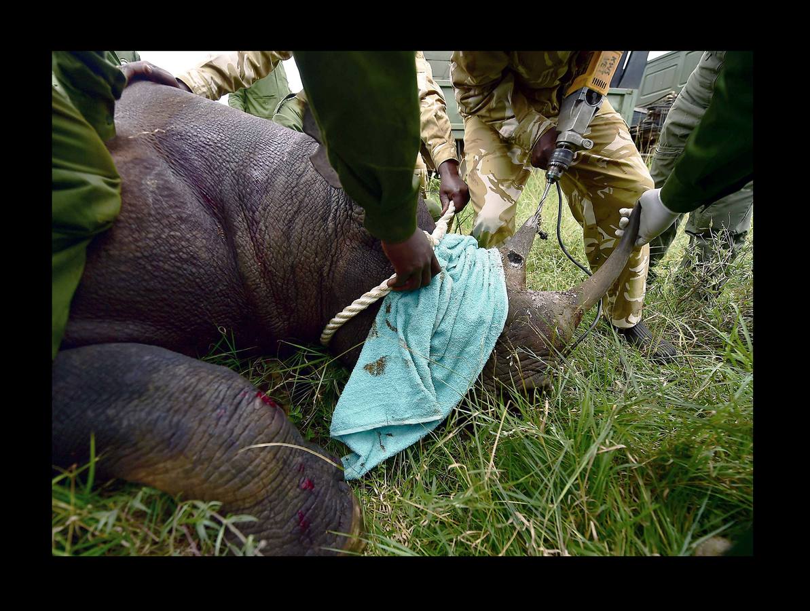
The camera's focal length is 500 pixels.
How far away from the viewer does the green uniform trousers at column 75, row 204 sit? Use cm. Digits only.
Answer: 90.0
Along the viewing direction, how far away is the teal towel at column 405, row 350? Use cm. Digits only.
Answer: 116.2
